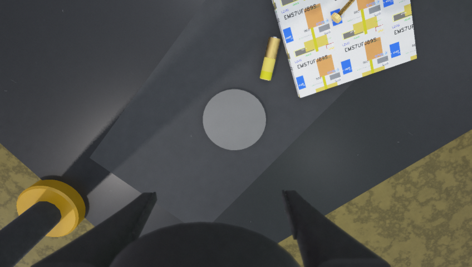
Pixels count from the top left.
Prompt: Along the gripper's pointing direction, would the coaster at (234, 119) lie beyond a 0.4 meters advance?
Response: no

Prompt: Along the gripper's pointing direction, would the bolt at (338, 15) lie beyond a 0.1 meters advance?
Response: yes

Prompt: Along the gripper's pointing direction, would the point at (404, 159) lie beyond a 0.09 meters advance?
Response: yes

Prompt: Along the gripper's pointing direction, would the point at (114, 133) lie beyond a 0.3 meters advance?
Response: no

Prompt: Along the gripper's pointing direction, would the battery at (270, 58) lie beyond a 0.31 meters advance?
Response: no

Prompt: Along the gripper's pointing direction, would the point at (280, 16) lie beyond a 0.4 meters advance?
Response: no

